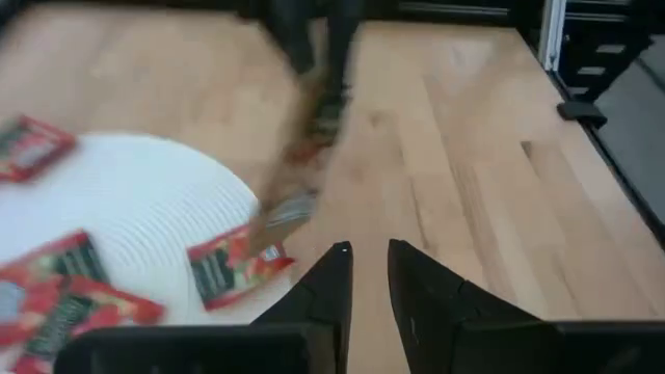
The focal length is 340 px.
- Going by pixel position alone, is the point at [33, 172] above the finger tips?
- yes
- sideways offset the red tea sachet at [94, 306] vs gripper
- 18.1 cm left
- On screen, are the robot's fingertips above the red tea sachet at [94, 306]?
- yes
